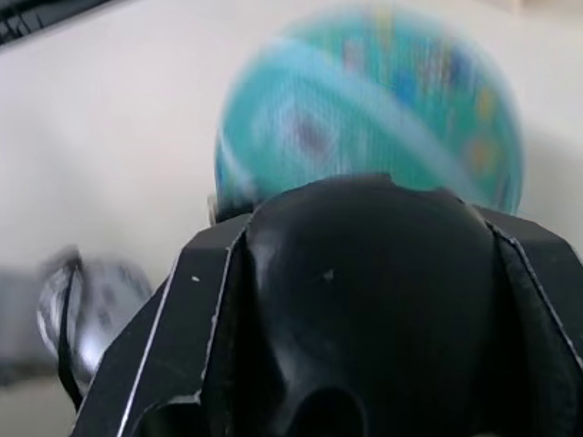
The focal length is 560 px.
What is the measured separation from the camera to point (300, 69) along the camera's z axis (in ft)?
0.943

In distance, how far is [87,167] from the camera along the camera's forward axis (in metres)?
0.529

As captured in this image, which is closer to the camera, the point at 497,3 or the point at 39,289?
the point at 39,289

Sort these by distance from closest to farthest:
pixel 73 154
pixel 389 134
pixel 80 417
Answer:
pixel 80 417 < pixel 389 134 < pixel 73 154

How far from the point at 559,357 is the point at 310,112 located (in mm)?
228

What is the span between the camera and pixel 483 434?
0.215 feet

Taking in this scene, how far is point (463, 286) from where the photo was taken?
0.227 ft

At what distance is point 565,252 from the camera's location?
0.071 metres

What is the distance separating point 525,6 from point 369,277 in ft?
2.023

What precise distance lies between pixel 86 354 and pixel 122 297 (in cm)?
3.3

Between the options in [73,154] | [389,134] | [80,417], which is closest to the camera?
[80,417]

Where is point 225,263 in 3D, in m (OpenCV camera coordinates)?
(-0.008, 0.006, 0.072)

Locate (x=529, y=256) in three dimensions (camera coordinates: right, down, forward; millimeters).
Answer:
(30, 5, 70)

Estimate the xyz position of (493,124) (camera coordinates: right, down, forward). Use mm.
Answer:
(105, -49, 286)

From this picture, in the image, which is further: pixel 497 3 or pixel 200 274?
pixel 497 3

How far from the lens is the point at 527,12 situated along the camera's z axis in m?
0.582

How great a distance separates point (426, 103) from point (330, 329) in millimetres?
225

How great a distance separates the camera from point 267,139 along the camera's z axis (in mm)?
288

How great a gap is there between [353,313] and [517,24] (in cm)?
59.4

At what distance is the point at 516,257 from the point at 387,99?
0.205 m

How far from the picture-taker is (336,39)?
0.291 metres

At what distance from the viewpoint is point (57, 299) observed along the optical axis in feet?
0.974

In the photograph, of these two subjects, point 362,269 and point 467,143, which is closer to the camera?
point 362,269
